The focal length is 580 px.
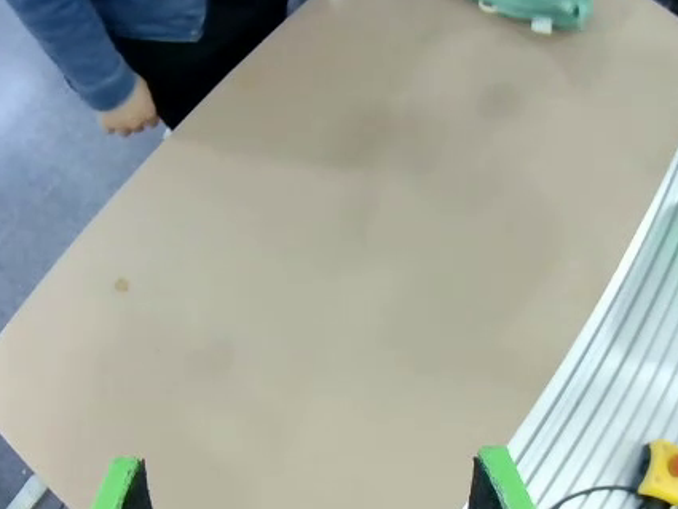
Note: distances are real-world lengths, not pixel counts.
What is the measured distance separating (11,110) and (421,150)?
1792 millimetres

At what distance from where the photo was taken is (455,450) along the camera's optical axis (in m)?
0.63

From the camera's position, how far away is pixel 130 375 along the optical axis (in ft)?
2.19

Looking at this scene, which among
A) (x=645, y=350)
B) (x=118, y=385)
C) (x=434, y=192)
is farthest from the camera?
(x=645, y=350)

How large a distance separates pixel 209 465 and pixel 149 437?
0.08 meters

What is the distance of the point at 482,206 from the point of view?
736 millimetres

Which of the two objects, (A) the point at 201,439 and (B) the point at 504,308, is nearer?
(A) the point at 201,439

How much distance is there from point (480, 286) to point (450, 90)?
29.3 centimetres

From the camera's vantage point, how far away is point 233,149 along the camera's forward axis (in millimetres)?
774

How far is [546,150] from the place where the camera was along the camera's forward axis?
76.4cm

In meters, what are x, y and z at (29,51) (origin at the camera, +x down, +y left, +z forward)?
(-0.839, 1.218, 1.996)

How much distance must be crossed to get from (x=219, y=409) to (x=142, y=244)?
0.24 metres

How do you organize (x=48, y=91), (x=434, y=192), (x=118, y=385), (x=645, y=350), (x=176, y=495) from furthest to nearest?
(x=48, y=91), (x=645, y=350), (x=434, y=192), (x=118, y=385), (x=176, y=495)

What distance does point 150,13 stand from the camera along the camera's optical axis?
2.432ft

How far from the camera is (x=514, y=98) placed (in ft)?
2.61

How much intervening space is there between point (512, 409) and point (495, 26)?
0.58m

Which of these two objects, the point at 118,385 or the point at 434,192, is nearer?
the point at 118,385

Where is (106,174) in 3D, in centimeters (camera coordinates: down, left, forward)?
(-27.1, 75.2, 177.2)

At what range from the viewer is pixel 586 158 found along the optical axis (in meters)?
0.76

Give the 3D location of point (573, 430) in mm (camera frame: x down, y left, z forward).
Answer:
(247, -343, 765)

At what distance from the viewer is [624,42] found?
2.757ft

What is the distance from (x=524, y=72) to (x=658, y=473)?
60.7cm

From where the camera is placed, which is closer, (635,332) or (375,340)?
(375,340)
